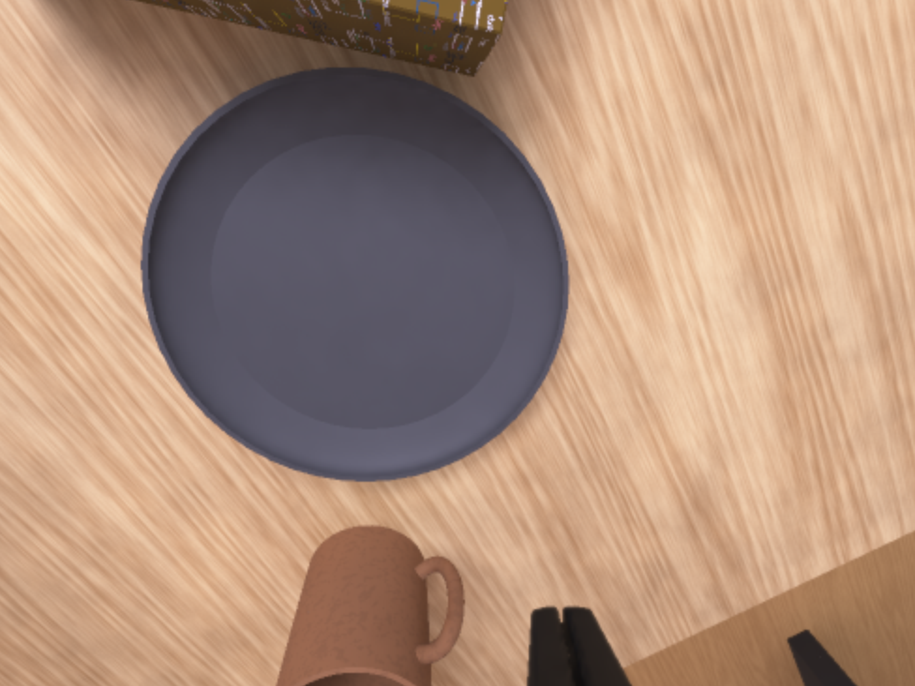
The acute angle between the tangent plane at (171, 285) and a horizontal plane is 31°.
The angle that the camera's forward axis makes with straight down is 19°.
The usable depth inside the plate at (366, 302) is 16 millimeters.
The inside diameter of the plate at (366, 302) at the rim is 222 millimeters.
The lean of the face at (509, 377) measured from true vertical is 66°.
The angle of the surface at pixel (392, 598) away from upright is 0°.
